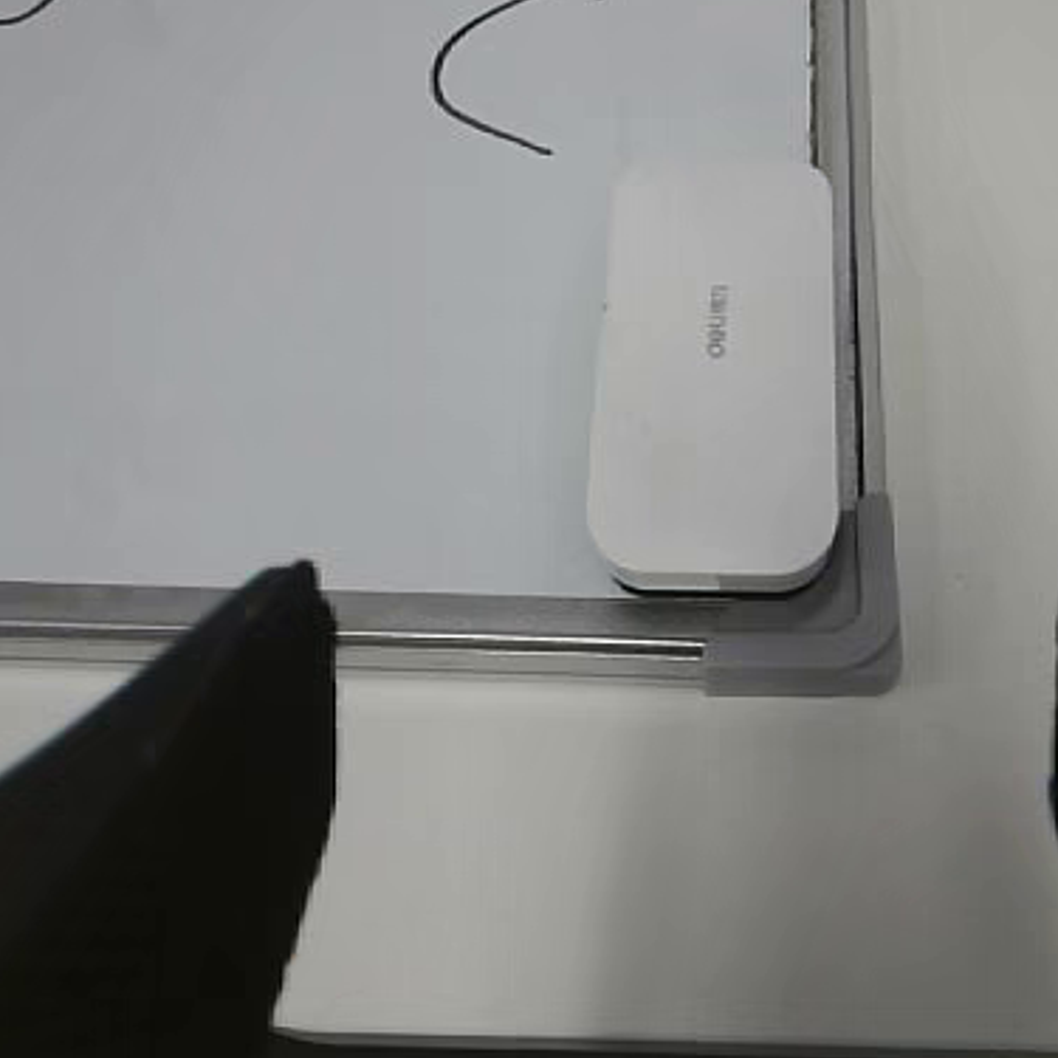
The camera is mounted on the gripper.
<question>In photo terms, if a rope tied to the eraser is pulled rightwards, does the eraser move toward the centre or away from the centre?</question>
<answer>away from the centre</answer>
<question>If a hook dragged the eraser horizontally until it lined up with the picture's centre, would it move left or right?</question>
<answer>left</answer>
